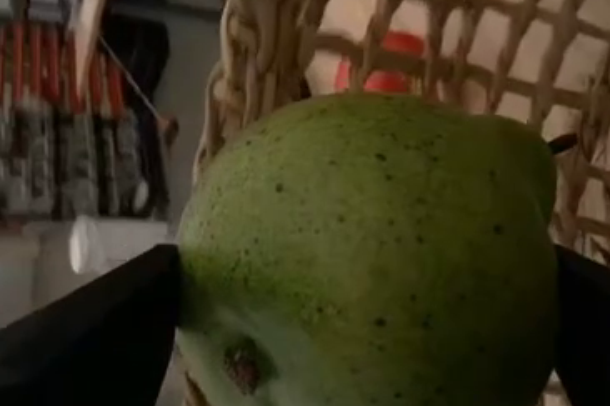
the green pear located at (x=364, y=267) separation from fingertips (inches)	1.3
